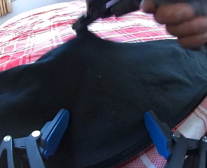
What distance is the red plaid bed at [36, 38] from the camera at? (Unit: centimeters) Roughly 24.3 cm from the viewpoint.
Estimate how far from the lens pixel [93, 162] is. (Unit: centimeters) Approximately 8.3 cm.
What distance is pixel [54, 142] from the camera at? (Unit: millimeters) The camera is 73 mm from pixel [54, 142].
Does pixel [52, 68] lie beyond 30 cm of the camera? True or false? False.
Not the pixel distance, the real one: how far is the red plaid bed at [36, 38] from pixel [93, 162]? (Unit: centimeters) Somewhere around 30.2 cm.
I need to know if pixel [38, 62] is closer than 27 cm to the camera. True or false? True.
